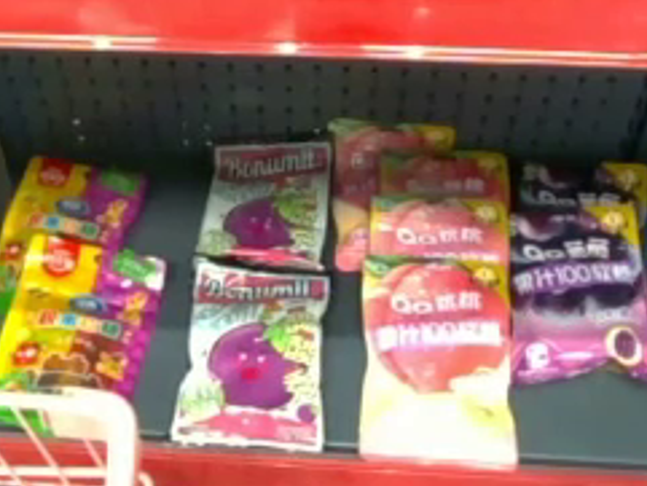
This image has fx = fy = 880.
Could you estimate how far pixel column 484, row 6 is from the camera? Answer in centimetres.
30.7 centimetres
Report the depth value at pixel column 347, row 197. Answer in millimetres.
749 millimetres
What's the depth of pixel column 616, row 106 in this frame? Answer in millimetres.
774 millimetres
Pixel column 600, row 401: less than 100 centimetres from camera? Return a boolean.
true
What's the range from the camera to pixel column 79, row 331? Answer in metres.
0.668 metres
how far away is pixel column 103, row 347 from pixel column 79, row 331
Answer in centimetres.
2.4 centimetres
